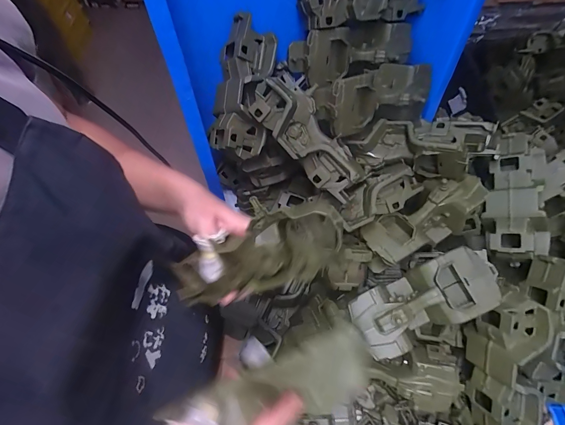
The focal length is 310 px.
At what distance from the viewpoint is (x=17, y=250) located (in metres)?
0.156

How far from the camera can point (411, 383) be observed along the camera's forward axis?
383mm

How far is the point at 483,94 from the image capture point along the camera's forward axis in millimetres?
868

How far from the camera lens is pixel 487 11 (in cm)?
107.1

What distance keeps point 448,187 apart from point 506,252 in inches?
5.31

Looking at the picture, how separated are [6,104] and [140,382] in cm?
21.8

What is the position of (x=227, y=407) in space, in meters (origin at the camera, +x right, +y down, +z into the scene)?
(-0.041, 0.144, 0.227)

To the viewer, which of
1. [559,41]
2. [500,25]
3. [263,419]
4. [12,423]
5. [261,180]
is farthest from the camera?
[500,25]

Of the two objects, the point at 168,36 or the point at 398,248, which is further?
the point at 398,248

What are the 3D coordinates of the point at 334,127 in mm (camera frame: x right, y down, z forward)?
(71, -117, 424)

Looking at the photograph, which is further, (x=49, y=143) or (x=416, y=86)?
(x=416, y=86)

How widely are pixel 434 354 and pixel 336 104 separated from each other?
352 millimetres

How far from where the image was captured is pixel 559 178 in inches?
18.95

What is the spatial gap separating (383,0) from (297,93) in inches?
7.38

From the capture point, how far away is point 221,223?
1.023ft

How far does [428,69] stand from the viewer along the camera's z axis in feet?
1.430

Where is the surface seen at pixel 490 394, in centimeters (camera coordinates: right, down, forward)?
(25.7, 22.4, 37.8)

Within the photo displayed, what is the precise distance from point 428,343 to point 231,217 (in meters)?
0.324

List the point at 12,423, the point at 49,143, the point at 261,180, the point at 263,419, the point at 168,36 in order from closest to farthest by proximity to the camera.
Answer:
1. the point at 12,423
2. the point at 49,143
3. the point at 263,419
4. the point at 168,36
5. the point at 261,180

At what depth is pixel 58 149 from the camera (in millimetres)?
190

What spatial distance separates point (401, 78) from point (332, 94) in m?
0.119

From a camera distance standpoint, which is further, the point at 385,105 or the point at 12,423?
the point at 385,105

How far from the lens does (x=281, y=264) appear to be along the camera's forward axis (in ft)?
0.908
